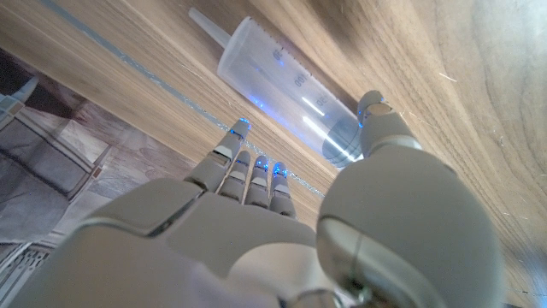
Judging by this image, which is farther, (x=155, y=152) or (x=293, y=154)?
(x=155, y=152)

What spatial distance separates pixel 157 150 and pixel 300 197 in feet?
1.216

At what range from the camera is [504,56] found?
0.411 ft

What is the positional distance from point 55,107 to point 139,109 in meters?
0.202

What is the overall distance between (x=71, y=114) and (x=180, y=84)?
1.144 ft

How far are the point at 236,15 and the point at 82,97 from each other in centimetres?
47.7

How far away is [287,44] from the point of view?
168 mm

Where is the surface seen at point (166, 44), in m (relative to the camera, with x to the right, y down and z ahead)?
(-0.124, -0.121, 0.215)

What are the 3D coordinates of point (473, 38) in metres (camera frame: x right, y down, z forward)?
(0.126, -0.073, 0.123)

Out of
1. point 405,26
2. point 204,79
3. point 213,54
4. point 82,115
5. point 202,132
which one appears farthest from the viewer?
point 82,115

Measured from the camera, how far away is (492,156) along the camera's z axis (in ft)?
0.623

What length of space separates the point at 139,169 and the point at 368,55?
1.664 ft

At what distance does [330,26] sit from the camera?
14.6cm

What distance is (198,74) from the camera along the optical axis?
9.32 inches

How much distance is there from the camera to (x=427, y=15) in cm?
12.2

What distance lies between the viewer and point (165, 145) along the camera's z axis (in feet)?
1.569

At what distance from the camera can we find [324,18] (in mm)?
143

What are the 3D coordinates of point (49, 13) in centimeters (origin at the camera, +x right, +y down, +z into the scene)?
(-28.7, -17.2, 24.2)

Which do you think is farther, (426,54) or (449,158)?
(449,158)

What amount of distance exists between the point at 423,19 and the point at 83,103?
60.8 cm

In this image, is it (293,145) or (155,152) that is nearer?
(293,145)

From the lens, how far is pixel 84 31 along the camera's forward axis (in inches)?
9.67

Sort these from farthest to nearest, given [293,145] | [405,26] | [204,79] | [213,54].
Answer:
[293,145]
[204,79]
[213,54]
[405,26]
